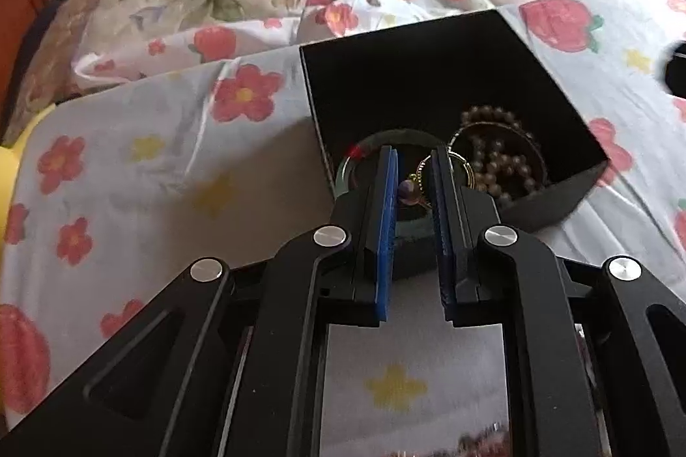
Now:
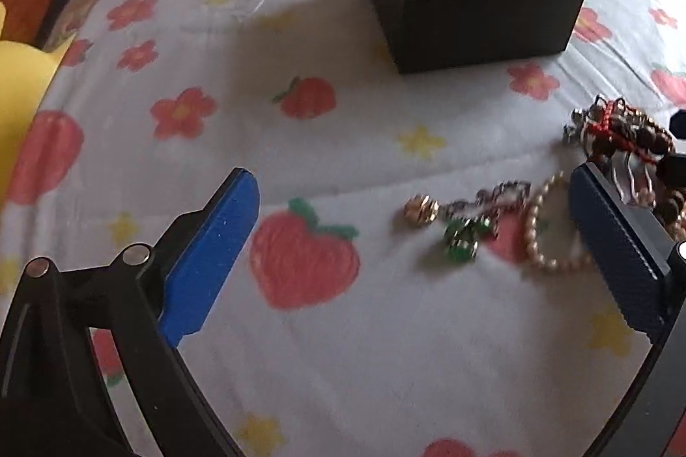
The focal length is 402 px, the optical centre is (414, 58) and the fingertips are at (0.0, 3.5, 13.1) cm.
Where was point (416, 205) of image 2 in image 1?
out of view
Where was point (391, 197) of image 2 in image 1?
[367, 450]
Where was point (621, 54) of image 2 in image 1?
[642, 195]
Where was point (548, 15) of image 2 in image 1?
[556, 201]
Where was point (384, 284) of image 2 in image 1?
out of view
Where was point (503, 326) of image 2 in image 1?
out of view
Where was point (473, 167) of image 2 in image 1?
[457, 410]
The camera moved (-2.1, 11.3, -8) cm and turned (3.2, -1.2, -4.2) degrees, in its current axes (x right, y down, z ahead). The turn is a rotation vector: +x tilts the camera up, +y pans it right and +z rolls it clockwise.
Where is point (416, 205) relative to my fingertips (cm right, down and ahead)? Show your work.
Same point in image 1: out of view, so can't triangulate
Depth ≈ 17.7 cm
Right of the camera ≈ 0.1 cm
Down from the camera ≈ 6.8 cm
Offset = (right, down, depth) − fingertips = (0.1, 6.8, 17.7) − (0.0, 3.5, 13.1) = (0.1, 3.3, 4.6) cm
Is that point where the fingertips would close? no
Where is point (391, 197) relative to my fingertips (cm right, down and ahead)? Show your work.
Same point in image 1: (367, 450)
Lens distortion: too large to triangulate
Depth ≈ 18.4 cm
Right of the camera ≈ -1.1 cm
Down from the camera ≈ 6.6 cm
Offset = (right, down, depth) − fingertips = (-1.1, 6.6, 18.4) − (0.0, 3.5, 13.1) = (-1.1, 3.1, 5.3) cm
Is that point where the fingertips would close? no
